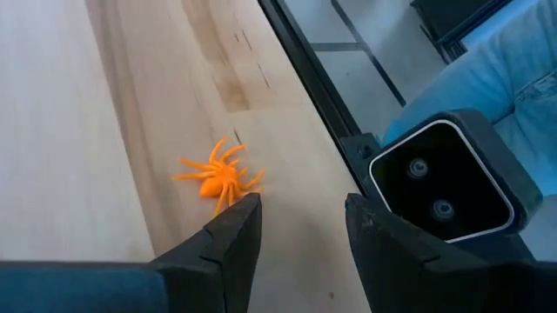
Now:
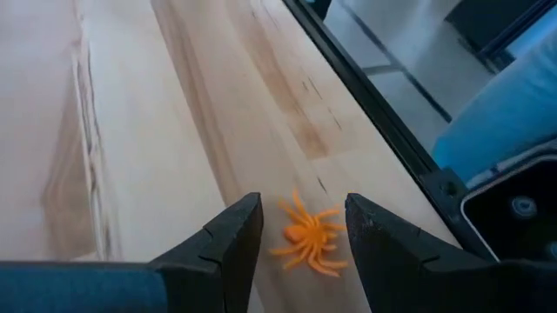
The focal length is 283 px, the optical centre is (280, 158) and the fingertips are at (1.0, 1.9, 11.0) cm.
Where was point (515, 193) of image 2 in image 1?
[414, 156]
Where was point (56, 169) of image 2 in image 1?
out of view
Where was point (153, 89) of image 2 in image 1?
[55, 17]
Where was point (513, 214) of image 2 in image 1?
[409, 174]
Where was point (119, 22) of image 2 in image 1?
out of view
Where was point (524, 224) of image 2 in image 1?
[418, 184]
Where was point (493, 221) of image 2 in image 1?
[395, 181]
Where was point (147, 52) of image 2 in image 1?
out of view
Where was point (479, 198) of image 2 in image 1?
[383, 160]
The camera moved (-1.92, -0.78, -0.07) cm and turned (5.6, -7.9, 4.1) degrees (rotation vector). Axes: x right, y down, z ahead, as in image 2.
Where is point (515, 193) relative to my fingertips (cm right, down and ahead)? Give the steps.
In image 1: (414, 156)
Lens distortion: small
Corrected for the turn = (414, 156) rotated by (-5.6, 7.9, -4.1) degrees = (466, 173)
Parallax in x = 466 - 515 = -49 px
Pixels from centre = 466 - 280 = 186 px
Depth = (focal length · move right - pixels from centre · move ahead) / parallax = (283 · (-1.92) - 186 · (-0.07)) / (-49) = (-543.36 - (-13.02)) / (-49) = -530.34 / (-49) = 10.8 cm
Right of the camera = (x - centre x) · depth / focal length = (515 - 280) · 10.8 / 283 = 9.0 cm
Down from the camera = (y - centre y) · depth / focal length = (193 - 158) · 10.8 / 283 = 1.3 cm
Offset = (right, down, depth) - fingertips = (9.0, 1.3, 10.8) - (1.0, 1.9, 11.0) = (8.0, -0.6, -0.2) cm
Between the fingers? no
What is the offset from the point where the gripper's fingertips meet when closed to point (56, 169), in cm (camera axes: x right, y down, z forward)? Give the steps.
In image 1: out of view, so can't triangulate
Depth by eye ≈ 9.6 cm
Right of the camera = (x - centre x) · depth / focal length = (56 - 280) · 9.6 / 283 = -7.6 cm
Down from the camera = (y - centre y) · depth / focal length = (169 - 158) · 9.6 / 283 = 0.4 cm
Offset = (right, down, depth) - fingertips = (-7.6, 0.4, 9.6) - (1.0, 1.9, 11.0) = (-8.6, -1.5, -1.4) cm
Between the fingers? no
